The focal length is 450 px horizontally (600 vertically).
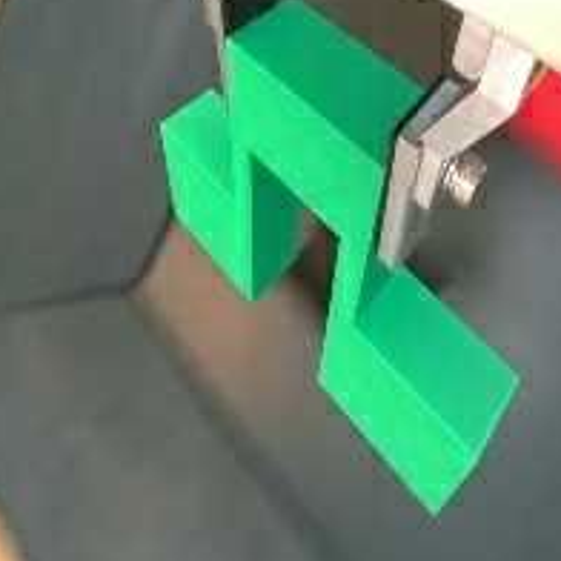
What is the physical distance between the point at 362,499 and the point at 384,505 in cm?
2.2

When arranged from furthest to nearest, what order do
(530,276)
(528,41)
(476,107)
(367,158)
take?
(530,276)
(367,158)
(476,107)
(528,41)

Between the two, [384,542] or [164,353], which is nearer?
[384,542]

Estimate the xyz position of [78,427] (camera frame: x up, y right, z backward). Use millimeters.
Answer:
(-115, -210, -475)

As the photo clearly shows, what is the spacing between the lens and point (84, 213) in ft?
1.617

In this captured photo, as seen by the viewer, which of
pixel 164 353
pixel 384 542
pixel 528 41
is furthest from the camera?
pixel 164 353

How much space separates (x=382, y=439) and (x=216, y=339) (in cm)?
34.6

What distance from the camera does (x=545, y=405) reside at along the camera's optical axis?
0.366 metres

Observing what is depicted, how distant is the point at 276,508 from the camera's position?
0.468 m

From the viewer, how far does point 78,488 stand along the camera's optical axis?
45.3 cm

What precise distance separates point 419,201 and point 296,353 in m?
0.362

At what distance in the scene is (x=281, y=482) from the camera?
1.563 feet

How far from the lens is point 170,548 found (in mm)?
441

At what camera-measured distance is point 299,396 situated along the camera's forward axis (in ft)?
1.519

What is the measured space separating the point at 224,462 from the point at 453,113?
1.409ft

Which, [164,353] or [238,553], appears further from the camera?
[164,353]

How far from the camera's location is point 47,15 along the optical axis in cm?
41.6

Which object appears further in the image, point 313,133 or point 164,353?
point 164,353

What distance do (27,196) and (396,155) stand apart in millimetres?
476

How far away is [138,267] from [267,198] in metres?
0.381

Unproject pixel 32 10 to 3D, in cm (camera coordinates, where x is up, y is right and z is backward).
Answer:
(19.0, -23.1, -41.3)

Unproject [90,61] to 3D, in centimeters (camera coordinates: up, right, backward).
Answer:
(16.2, -18.8, -43.8)

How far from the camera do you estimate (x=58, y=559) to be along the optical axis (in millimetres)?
428
